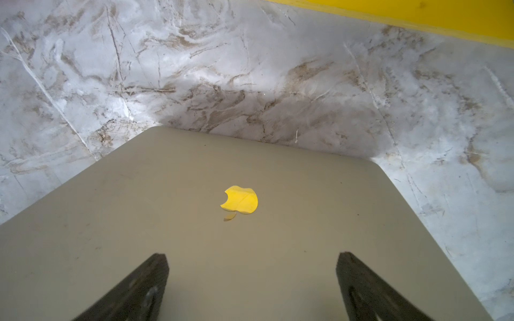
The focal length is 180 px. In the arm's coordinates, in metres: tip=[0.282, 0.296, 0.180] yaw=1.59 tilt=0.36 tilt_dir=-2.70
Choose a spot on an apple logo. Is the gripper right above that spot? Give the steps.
Apple logo: pixel (240, 200)
Going straight down, the gripper lands at: (259, 236)
Offset right in the image ≈ -0.020 m
Offset up in the image ≈ 0.012 m
Image right, in the arm's axes = (cos(yaw), sin(yaw)) = (cos(1.59), sin(1.59)) = (-0.019, 1.000)
Image up, in the arm's axes = (-sin(yaw), cos(yaw)) = (-1.000, -0.019)
Move = offset right * image right + offset up * image up = -0.020 * (-0.019, 1.000) + 0.012 * (-1.000, -0.019) = (-0.012, -0.020) m
Goal = tip + move = (0.282, 0.296) + (-0.012, -0.020) = (0.270, 0.276) m
Distance to move = sqrt((-0.012)^2 + (-0.020)^2) = 0.023 m
Lined up (within 0.02 m)? 0.023 >= 0.02, so no
